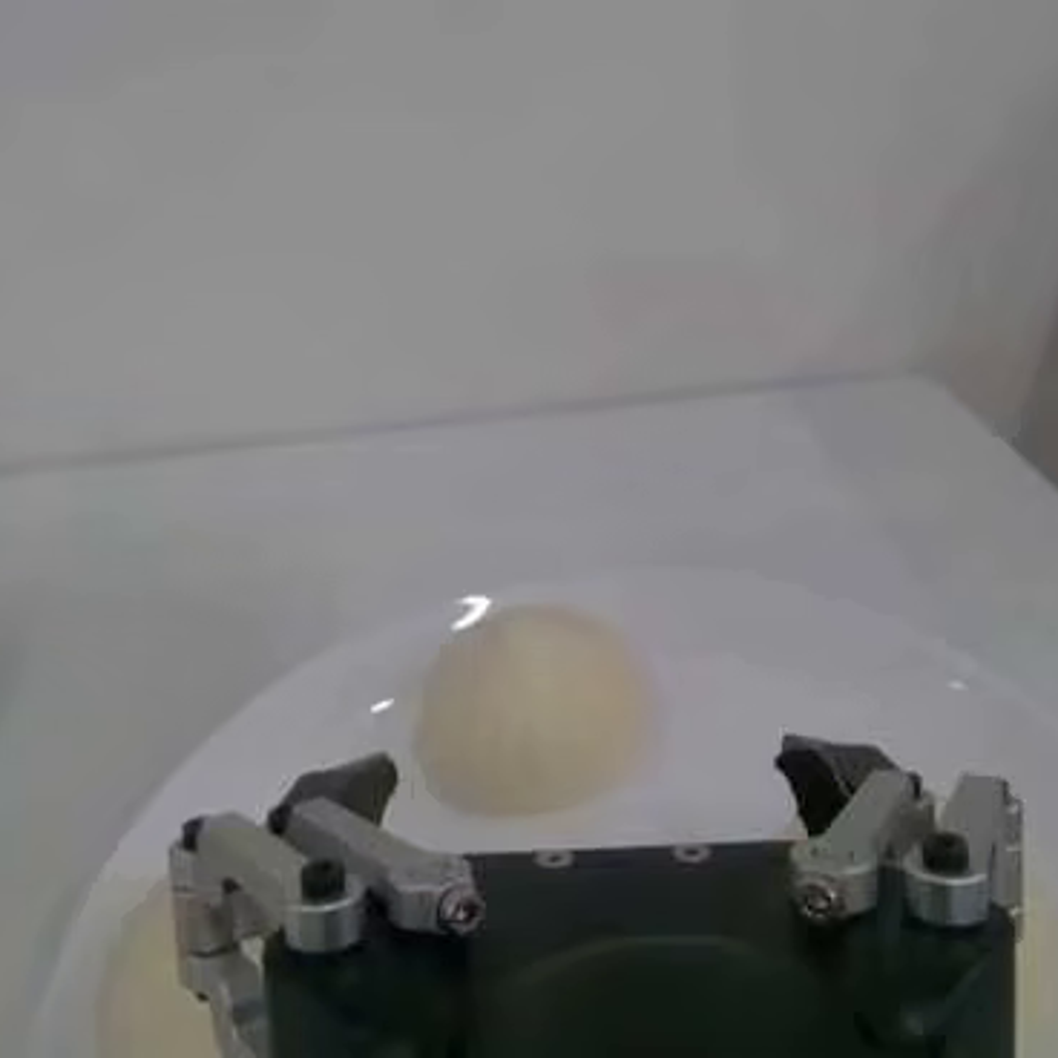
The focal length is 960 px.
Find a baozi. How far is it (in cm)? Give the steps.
Pixel: (536, 705)
Opposite edges: (421, 710), (654, 710)
Size in pixels = 654 - 421 = 233 px
Physical size ≈ 8.7 cm
Depth = focal length · physical size / size in pixels = 960 · 8.7 / 233 = 35.8 cm
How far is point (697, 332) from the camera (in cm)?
60.0
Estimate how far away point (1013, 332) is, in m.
0.632
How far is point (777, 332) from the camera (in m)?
0.607
